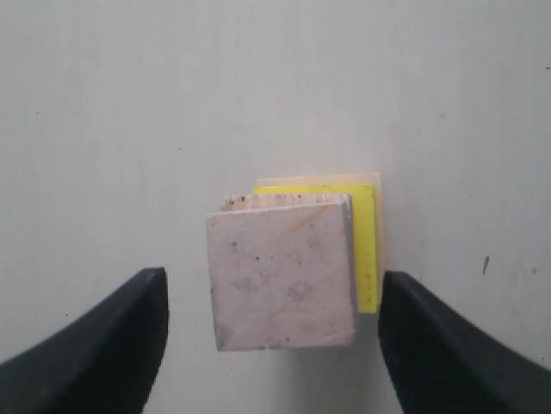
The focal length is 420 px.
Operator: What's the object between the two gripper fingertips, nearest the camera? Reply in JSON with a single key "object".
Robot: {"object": "block with a square top face"}
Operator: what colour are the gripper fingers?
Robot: They're dark, close to black.
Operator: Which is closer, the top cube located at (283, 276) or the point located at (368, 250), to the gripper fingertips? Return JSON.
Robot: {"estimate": "top cube"}
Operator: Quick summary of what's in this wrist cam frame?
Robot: A small stack of square blocks or pieces, pale pinkish on top with yellow showing beneath, sits on a light grey surface between two dark, blurry gripper fingers.
